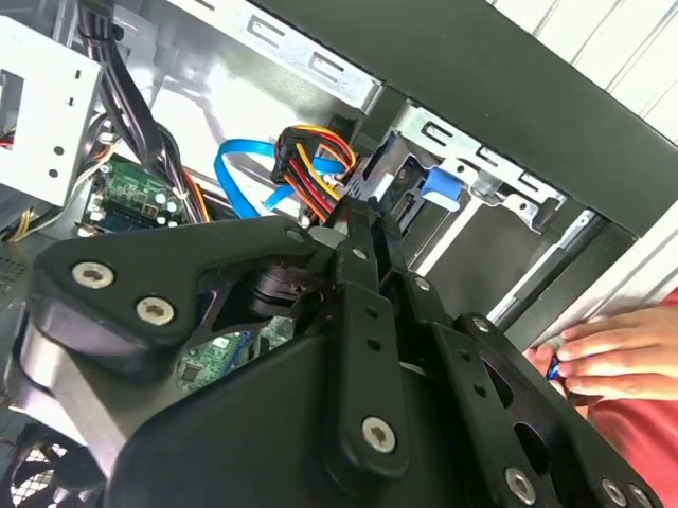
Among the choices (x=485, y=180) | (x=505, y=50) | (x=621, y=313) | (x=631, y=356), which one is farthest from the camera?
(x=621, y=313)

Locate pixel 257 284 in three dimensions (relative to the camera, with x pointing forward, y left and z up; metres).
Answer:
(0.109, 0.020, -0.008)

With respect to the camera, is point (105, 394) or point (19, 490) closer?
point (105, 394)

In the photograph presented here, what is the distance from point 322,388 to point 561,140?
0.446 feet

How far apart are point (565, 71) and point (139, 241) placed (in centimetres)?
14.6

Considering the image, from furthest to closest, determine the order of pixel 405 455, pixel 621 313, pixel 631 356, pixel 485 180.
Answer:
pixel 621 313 → pixel 631 356 → pixel 485 180 → pixel 405 455

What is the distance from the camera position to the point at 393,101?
149 mm

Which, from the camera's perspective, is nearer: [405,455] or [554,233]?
[405,455]

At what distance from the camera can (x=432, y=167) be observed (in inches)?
6.90

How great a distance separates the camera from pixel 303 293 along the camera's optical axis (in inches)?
4.42

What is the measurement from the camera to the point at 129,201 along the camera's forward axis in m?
0.322

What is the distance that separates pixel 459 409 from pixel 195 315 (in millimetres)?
51

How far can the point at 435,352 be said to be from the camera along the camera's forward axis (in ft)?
0.310

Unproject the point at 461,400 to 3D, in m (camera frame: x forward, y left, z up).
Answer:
(0.078, -0.023, -0.028)

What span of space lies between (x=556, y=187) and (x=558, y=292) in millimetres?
53

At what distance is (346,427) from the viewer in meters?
0.061

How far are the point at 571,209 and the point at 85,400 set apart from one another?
18.2cm

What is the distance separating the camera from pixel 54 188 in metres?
0.163

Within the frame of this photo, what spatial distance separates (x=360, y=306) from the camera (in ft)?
0.298

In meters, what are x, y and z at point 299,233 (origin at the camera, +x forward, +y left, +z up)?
(0.117, 0.010, 0.005)

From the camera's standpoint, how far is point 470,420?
7.4 centimetres

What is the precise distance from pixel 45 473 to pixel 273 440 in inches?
15.00

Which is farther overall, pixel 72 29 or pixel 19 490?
pixel 19 490
